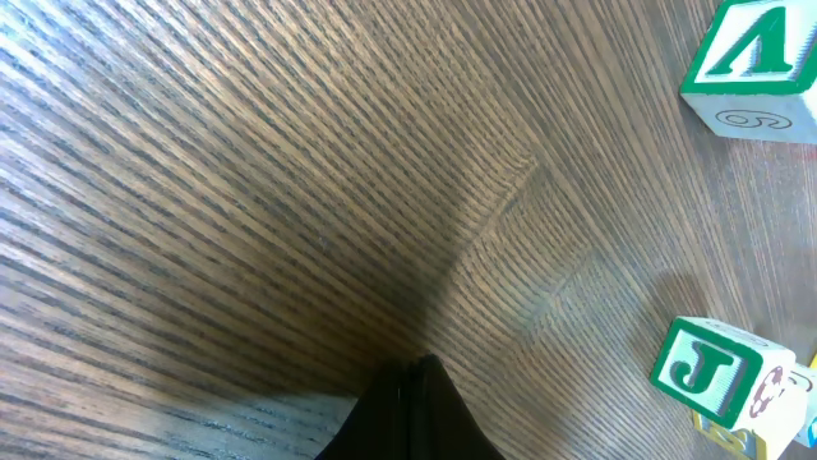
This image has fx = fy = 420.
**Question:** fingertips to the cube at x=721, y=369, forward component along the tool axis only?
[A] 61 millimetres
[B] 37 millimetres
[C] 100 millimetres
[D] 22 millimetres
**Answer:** [B]

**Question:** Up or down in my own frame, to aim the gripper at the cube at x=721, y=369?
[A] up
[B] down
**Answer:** [B]

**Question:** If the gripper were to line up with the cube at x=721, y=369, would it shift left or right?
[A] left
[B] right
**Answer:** [B]

